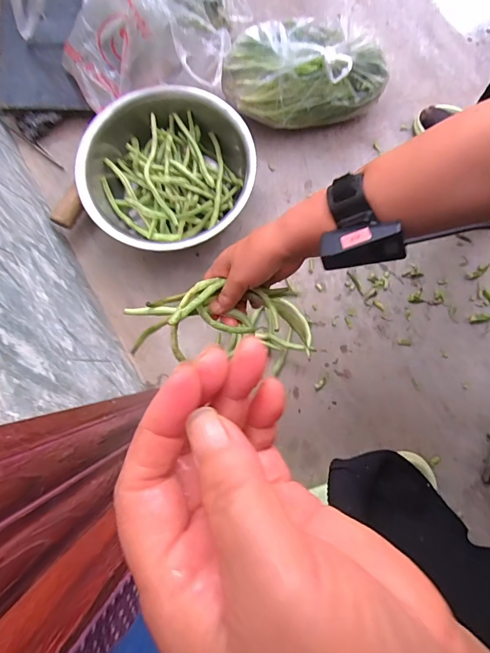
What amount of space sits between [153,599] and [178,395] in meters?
0.058

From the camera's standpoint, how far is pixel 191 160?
642 mm

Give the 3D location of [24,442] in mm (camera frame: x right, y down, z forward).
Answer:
(-135, 67, 267)

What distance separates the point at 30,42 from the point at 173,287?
501 mm

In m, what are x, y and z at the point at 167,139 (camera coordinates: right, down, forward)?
(-0.124, -0.300, 0.607)

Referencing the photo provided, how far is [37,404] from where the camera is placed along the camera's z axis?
344 mm

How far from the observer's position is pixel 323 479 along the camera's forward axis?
2.067 ft

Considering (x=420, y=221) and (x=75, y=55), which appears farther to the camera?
(x=75, y=55)

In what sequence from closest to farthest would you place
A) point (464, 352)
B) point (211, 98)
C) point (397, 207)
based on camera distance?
point (397, 207) → point (211, 98) → point (464, 352)

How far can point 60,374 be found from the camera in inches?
16.10

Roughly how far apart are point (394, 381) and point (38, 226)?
582 mm

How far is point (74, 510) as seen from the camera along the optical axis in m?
0.298

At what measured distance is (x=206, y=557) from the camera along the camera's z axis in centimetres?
14.0

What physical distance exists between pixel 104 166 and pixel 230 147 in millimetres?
215

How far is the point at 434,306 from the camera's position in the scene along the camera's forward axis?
0.650m

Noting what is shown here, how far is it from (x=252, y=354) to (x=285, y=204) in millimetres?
560

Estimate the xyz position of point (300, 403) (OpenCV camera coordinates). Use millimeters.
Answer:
(86, 111, 645)

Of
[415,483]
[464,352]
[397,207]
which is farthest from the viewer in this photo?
[464,352]

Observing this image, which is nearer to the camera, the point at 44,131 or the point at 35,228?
the point at 35,228

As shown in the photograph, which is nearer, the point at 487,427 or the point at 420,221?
the point at 420,221

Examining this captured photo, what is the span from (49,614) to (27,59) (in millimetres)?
787

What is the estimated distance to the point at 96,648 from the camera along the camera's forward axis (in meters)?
0.195

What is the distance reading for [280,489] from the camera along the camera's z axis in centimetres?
17.9
